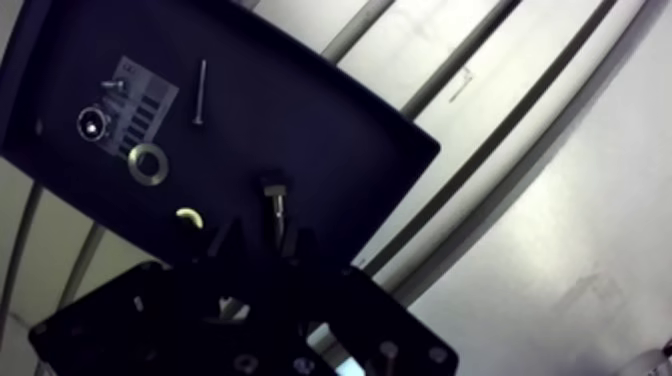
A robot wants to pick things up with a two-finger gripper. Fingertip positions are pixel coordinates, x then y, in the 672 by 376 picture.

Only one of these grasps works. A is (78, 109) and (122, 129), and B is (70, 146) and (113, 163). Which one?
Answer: A

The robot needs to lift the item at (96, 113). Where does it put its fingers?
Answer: [[87, 85], [113, 154]]

